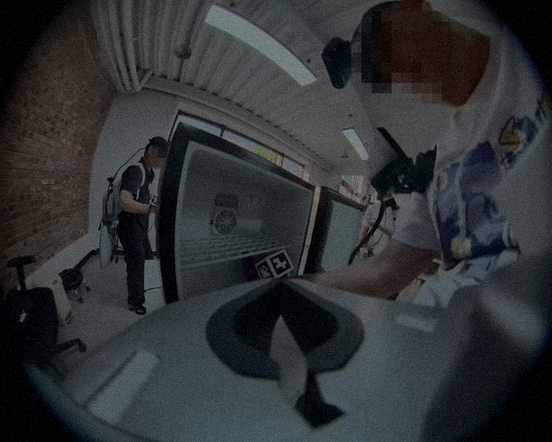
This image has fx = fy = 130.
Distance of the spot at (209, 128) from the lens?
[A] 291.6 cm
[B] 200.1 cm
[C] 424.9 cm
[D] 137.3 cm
B

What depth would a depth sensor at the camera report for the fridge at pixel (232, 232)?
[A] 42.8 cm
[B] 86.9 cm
A

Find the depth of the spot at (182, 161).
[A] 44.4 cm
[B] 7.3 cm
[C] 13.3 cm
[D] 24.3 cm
C

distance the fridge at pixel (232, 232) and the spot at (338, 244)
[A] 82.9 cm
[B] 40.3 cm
B

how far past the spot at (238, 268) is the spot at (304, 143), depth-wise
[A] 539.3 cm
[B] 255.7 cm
B

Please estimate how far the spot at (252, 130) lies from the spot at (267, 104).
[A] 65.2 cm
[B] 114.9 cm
A

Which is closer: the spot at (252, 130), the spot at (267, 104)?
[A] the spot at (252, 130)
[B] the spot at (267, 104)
B

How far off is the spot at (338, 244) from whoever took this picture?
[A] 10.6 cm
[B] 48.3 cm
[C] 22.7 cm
B

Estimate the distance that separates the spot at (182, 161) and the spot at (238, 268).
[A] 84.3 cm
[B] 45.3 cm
B

